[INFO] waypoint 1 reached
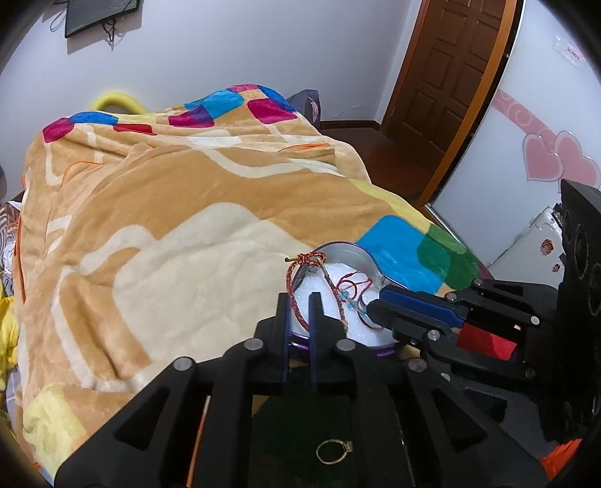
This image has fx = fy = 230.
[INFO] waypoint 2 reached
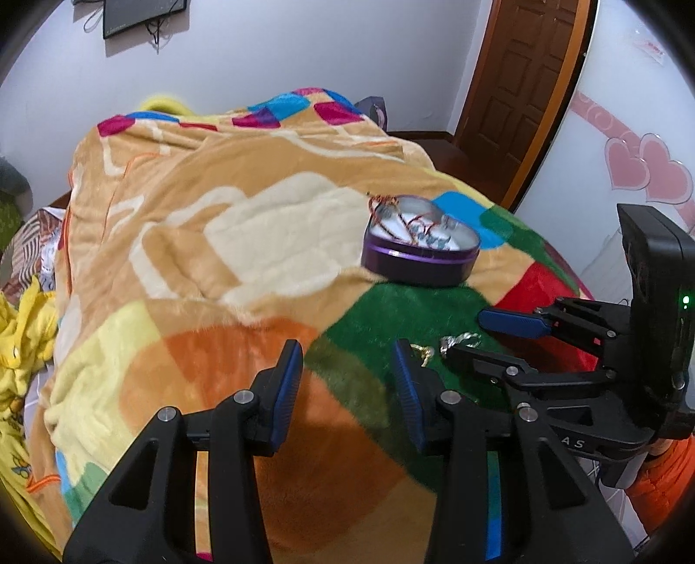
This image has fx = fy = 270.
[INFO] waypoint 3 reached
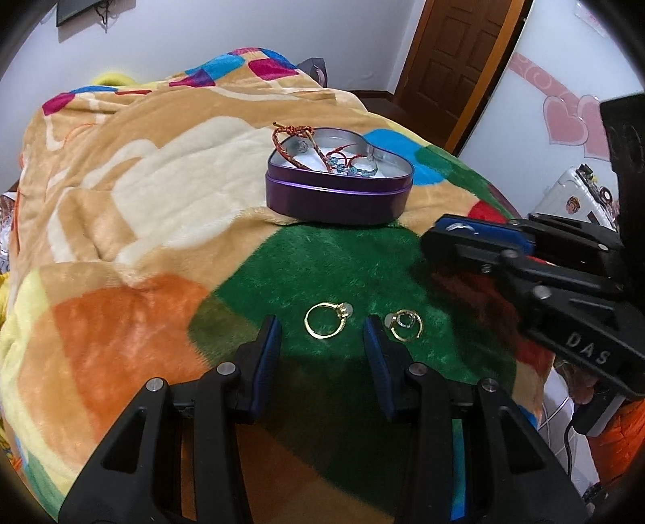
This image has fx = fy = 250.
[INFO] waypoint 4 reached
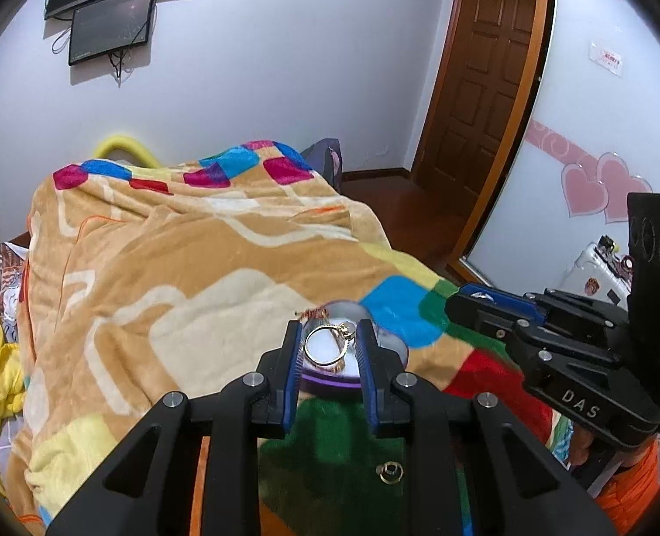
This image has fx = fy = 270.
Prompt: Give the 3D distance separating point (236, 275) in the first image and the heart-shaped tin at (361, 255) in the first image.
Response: 10.5 centimeters.

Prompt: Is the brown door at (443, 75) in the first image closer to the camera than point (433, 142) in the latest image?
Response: Yep.

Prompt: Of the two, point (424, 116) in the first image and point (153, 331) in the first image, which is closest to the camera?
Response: Point (153, 331) in the first image.

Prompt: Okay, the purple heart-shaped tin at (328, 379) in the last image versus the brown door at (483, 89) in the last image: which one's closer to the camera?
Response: The purple heart-shaped tin.

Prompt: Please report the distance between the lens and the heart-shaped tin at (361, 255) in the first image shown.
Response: 18.6 centimeters.

